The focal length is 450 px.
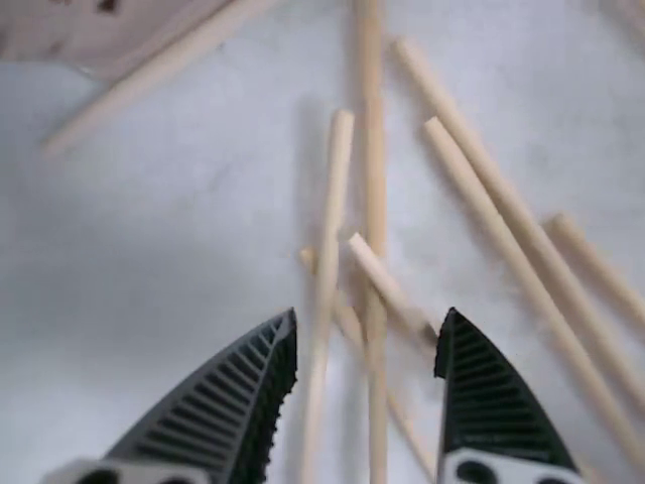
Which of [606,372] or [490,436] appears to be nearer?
[490,436]

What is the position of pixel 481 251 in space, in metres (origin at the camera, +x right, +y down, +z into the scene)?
(0.048, 0.002, 0.140)

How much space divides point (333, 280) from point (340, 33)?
0.069m

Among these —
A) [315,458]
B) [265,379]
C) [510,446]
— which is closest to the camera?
[510,446]

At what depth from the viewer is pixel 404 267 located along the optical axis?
141 mm

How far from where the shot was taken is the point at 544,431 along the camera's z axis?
0.270 ft

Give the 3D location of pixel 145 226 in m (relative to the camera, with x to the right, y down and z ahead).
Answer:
(-0.054, -0.005, 0.137)

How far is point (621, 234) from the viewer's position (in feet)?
0.450

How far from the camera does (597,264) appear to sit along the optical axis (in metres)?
0.140

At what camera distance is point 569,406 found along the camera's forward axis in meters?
0.157

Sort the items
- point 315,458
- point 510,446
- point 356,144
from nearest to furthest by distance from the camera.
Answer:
point 510,446, point 356,144, point 315,458

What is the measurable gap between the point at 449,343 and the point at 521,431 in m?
0.030

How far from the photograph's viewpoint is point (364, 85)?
12.3 centimetres

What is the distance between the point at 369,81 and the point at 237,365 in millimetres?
81

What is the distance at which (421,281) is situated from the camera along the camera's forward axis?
0.143 m

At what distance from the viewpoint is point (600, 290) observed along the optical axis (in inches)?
5.65

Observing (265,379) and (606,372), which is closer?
(265,379)

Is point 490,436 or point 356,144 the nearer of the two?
point 490,436

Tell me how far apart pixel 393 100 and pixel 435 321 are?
70mm

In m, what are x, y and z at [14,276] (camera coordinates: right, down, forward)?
(-0.097, 0.010, 0.143)

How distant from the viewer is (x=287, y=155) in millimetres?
130

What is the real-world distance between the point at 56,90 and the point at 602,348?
0.183m

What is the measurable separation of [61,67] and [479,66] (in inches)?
4.42
